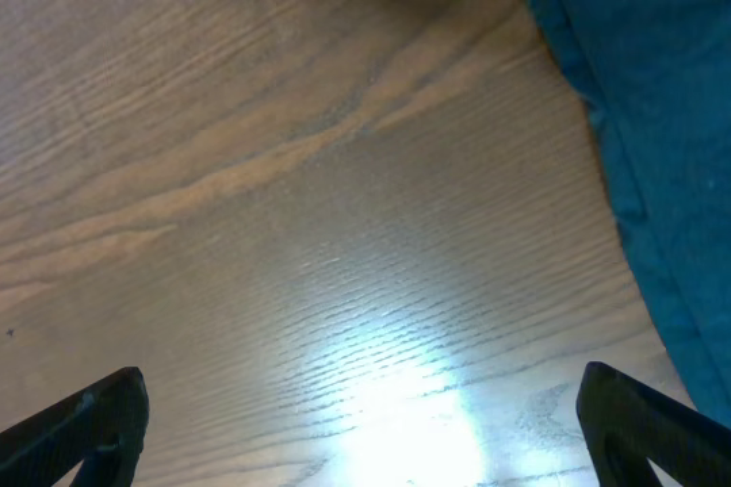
How far does the hand have to reach forward to get level with the blue cloth near x=677, y=65? Roughly is fine. Answer: Roughly 0.16 m
Sideways move to line up with the blue cloth near x=677, y=65, please. Roughly is fine. Answer: Right: 0.16 m
Before grasping, in my camera's picture, do I need to go up or down to point straight at the blue cloth near x=677, y=65? Answer: Up
